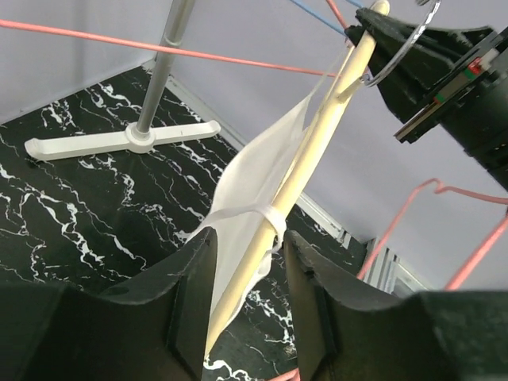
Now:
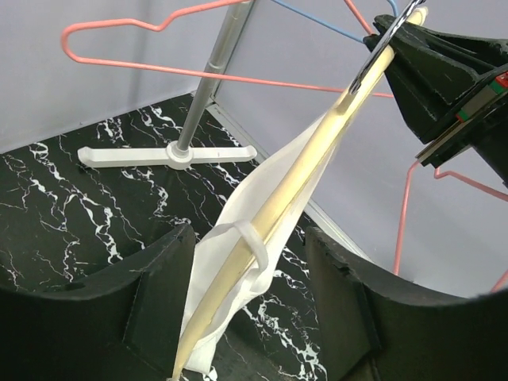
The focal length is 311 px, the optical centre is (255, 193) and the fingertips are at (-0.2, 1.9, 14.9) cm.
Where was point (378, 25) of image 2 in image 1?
[360, 18]
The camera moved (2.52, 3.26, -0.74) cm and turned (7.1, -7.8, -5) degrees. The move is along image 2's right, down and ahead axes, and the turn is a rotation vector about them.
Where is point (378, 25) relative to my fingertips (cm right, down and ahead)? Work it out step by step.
Same point in image 1: (360, 18)
Lens distortion: small
Corrected for the turn = (360, 18) rotated by (-7.1, 7.8, 5) degrees = (415, 69)
Shift in y = 69 − 25 = 44 px
Pixels from centre = 69 − 193 = -124 px
Depth = (focal length × move down − pixels from centre × move ahead) / shift = (311 × 3.26 − (-124) × (-0.74)) / 44 = (1013.86 − 91.76) / 44 = 922.1 / 44 = 21.0 cm
Right of the camera ≈ 8.4 cm
Down from the camera ≈ -11.6 cm
From the fingertips = (right, down, depth) − fingertips = (8.4, -11.6, 21.0) − (-0.2, 1.9, 14.9) = (8.6, -13.5, 6.1) cm
Between the fingers? no
